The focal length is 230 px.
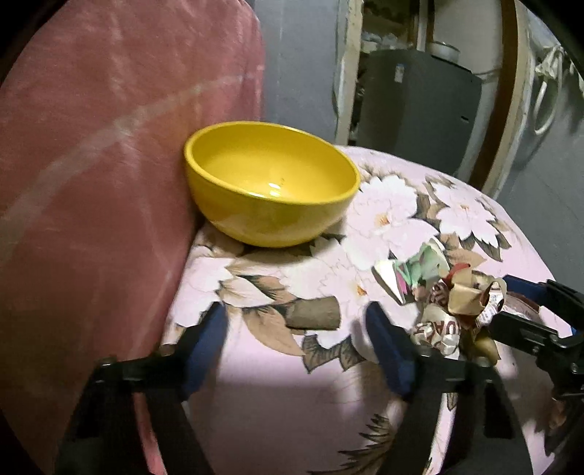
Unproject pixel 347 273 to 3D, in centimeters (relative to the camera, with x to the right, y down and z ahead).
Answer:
(4.0, 2.0, 16.1)

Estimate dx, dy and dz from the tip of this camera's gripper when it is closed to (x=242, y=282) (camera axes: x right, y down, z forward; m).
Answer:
(-0.033, -0.011, 0.014)

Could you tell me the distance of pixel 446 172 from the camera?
96.6 cm

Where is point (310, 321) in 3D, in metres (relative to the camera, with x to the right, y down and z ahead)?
(0.010, 0.044, 0.126)

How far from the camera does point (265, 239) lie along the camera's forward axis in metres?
0.145

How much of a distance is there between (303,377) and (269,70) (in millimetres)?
586

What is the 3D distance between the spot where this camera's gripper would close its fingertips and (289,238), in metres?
0.043

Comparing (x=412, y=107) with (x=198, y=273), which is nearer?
(x=198, y=273)

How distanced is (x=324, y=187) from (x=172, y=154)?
0.138 m

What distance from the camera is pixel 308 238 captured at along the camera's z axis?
159 mm

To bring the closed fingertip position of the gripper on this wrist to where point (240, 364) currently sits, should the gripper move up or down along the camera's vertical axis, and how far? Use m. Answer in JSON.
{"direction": "down", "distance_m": 0.028}

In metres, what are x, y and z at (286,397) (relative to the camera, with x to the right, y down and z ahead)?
(-0.003, 0.075, 0.093)

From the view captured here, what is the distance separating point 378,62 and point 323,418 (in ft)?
4.516

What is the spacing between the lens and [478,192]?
262mm

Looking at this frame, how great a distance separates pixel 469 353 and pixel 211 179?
0.194m

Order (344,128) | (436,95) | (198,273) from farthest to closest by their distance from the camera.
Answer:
(436,95) > (344,128) > (198,273)

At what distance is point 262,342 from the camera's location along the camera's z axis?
11.5cm

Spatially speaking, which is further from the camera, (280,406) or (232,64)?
(232,64)

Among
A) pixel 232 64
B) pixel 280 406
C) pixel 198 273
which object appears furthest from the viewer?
pixel 232 64

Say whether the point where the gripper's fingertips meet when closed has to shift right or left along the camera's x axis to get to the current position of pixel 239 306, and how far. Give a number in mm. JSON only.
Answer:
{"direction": "left", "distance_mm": 33}

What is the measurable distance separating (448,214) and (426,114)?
0.910 meters

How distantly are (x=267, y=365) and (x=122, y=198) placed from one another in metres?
0.109

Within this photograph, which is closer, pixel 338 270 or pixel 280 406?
pixel 280 406

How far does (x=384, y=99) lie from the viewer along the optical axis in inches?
35.15

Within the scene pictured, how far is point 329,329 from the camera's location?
4.96 inches

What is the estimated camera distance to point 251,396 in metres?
0.093

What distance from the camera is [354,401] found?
0.300 feet
